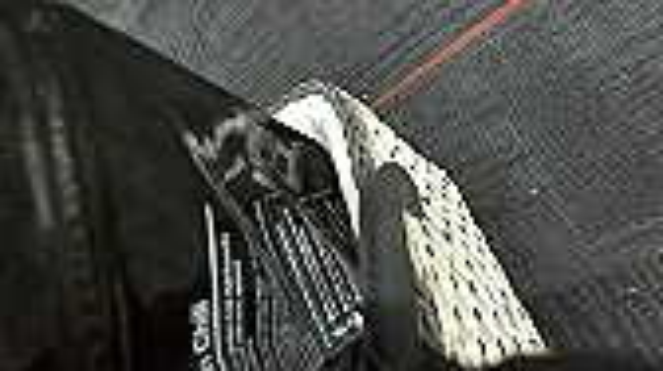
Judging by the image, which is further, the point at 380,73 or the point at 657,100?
the point at 380,73

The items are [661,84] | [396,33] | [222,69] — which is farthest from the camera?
[222,69]

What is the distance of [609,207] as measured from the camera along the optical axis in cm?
28.3

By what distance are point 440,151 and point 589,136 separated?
125 millimetres

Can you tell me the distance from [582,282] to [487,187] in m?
0.110

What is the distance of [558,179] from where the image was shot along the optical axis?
303 millimetres

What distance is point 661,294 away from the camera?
26.4 cm

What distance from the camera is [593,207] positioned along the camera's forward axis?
28.9 centimetres

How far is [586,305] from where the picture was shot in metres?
0.290

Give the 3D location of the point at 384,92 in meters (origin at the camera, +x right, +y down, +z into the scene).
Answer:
(0.071, -0.109, 0.392)

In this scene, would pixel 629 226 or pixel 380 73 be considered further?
pixel 380 73

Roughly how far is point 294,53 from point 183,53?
0.241 m

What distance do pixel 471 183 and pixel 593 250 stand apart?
112 mm

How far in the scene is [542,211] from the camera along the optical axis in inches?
12.16

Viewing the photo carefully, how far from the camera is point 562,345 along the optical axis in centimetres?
29.7

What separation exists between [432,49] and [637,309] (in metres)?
0.293

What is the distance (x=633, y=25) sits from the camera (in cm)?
27.7

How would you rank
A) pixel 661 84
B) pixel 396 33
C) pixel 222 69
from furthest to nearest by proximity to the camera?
pixel 222 69 → pixel 396 33 → pixel 661 84

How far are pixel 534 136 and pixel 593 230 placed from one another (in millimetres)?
94

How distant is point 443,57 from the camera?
35.8 centimetres

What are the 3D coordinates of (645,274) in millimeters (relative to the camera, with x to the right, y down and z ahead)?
(255, 68, 270)

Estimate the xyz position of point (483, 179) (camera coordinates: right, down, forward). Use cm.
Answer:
(15.7, -0.9, 33.5)

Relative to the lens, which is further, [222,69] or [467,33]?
[222,69]
